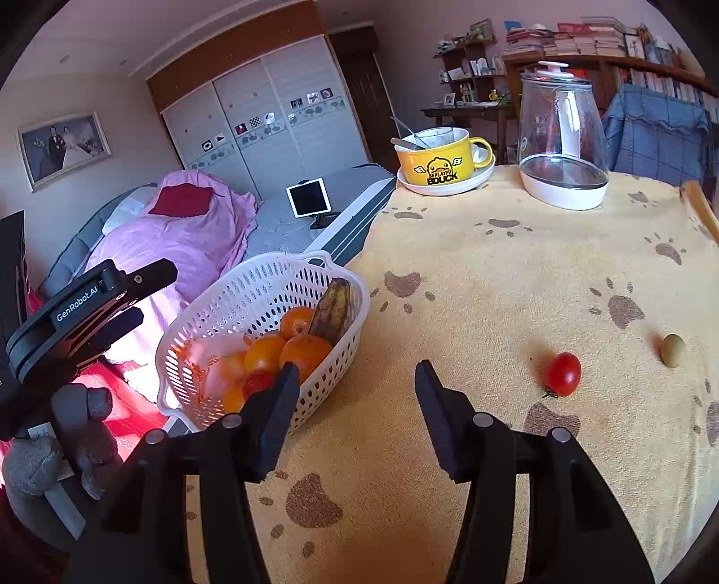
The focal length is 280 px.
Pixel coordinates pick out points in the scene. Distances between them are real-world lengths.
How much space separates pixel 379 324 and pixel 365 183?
1.66m

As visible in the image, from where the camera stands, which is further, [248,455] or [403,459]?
[403,459]

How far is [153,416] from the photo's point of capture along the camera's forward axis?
1052 millimetres

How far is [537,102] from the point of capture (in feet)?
0.78

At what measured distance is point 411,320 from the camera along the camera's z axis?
0.824 feet

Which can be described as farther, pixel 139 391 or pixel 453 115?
pixel 453 115

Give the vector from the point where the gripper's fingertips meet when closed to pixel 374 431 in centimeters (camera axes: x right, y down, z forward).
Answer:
(1.1, 6.0, 5.2)

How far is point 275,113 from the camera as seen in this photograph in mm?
2828

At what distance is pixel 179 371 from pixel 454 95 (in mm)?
2964

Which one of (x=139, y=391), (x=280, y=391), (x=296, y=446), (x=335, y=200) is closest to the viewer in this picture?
(x=280, y=391)

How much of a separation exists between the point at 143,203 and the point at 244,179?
6.196 ft

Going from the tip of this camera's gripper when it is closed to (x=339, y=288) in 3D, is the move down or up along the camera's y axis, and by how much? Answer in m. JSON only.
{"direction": "up", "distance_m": 0.042}

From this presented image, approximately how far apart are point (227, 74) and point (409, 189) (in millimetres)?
3657

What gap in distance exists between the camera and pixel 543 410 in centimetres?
14.7

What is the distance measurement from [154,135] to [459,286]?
3920 millimetres

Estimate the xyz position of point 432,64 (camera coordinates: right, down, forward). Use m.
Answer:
(0.889, -2.748, 2.324)

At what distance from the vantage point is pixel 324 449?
0.586 feet

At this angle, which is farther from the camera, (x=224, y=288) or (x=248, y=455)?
(x=224, y=288)

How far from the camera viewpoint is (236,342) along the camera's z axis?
220 millimetres

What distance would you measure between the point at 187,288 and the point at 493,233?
1099mm

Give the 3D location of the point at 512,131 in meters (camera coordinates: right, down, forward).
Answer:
(1.102, -1.160, 1.472)

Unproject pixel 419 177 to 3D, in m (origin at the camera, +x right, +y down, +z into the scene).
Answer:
(0.103, -0.194, 0.415)

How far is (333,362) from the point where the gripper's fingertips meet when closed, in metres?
0.03

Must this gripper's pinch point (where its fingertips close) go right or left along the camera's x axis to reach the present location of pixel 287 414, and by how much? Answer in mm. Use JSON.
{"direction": "left", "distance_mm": 27}

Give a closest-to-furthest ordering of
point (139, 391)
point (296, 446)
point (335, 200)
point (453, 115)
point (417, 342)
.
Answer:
1. point (296, 446)
2. point (417, 342)
3. point (139, 391)
4. point (335, 200)
5. point (453, 115)

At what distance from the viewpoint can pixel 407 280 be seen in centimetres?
29.1

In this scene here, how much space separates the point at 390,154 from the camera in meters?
3.83
